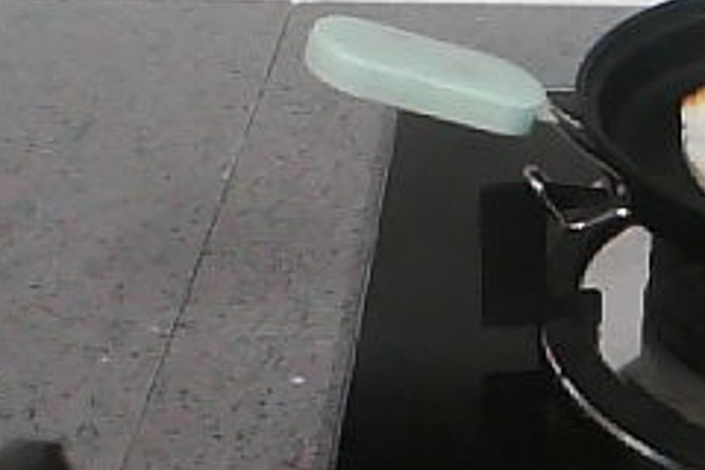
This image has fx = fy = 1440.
1. Longest visible extent of the pale green handle (millimeters)?
Physically, the pale green handle is about 64 mm in length.
